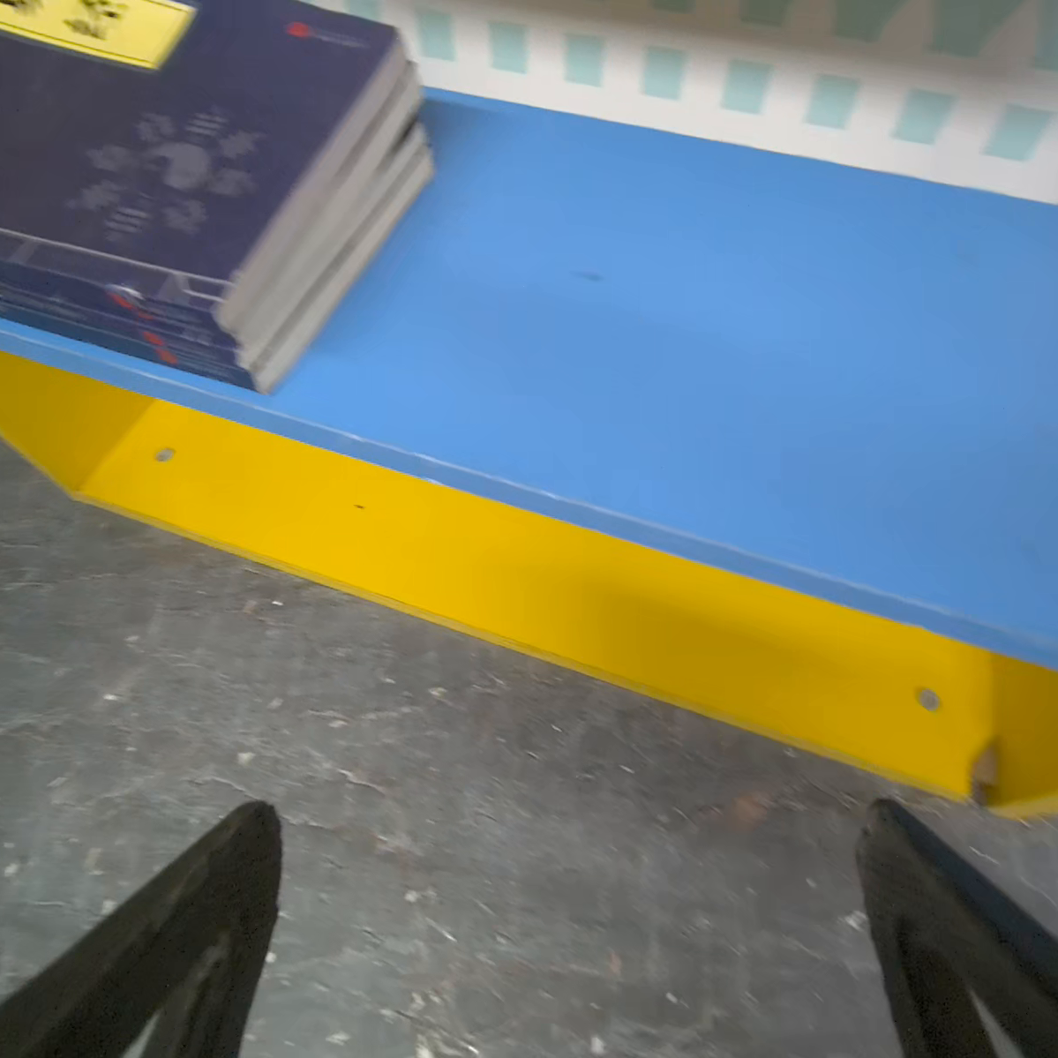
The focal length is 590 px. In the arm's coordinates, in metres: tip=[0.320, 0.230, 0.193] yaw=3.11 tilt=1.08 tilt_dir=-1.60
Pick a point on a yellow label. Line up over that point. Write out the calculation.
Yellow label: pixel (92, 34)
Spot straight below the gripper: (563, 911)
Gap right in the picture ≈ -0.169 m
Gap up in the picture ≈ 0.240 m
Picture right, in the arm's axes = (cos(yaw), sin(yaw)) = (cos(3.11), sin(3.11)) = (-1.000, 0.032)
Picture up, in the arm's axes = (-sin(yaw), cos(yaw)) = (-0.032, -1.000)
Move = gap right * picture right + gap up * picture up = -0.169 * (-1.000, 0.032) + 0.240 * (-0.032, -1.000) = (0.161, -0.245) m
Target = tip + move = (0.320, 0.230) + (0.161, -0.245) = (0.481, -0.015) m
Length of the move = sqrt(0.161^2 + (-0.245)^2) = 0.293 m
Lined up already (within 0.02 m)? 0.293 >= 0.02, so no
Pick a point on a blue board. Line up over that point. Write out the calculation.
Blue board: pixel (868, 387)
Spot straight below the gripper: (563, 911)
Gap right in the picture ≈ 0.104 m
Gap up in the picture ≈ 0.132 m
Picture right, in the arm's axes = (cos(yaw), sin(yaw)) = (cos(3.11), sin(3.11)) = (-1.000, 0.032)
Picture up, in the arm's axes = (-sin(yaw), cos(yaw)) = (-0.032, -1.000)
Move = gap right * picture right + gap up * picture up = 0.104 * (-1.000, 0.032) + 0.132 * (-0.032, -1.000) = (-0.108, -0.129) m
Target = tip + move = (0.320, 0.230) + (-0.108, -0.129) = (0.212, 0.101) m
Length of the move = sqrt((-0.108)^2 + (-0.129)^2) = 0.168 m
Lined up already (within 0.02 m)? 0.168 >= 0.02, so no
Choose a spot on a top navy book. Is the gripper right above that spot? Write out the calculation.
Top navy book: pixel (10, 138)
Spot straight below the gripper: (563, 911)
Gap right in the picture ≈ -0.181 m
Gap up in the picture ≈ 0.193 m
Picture right, in the arm's axes = (cos(yaw), sin(yaw)) = (cos(3.11), sin(3.11)) = (-1.000, 0.032)
Picture up, in the arm's axes = (-sin(yaw), cos(yaw)) = (-0.032, -1.000)
Move = gap right * picture right + gap up * picture up = -0.181 * (-1.000, 0.032) + 0.193 * (-0.032, -1.000) = (0.175, -0.199) m
Target = tip + move = (0.320, 0.230) + (0.175, -0.199) = (0.495, 0.031) m
Length of the move = sqrt(0.175^2 + (-0.199)^2) = 0.265 m
Lined up (within 0.02 m)? 0.265 >= 0.02, so no
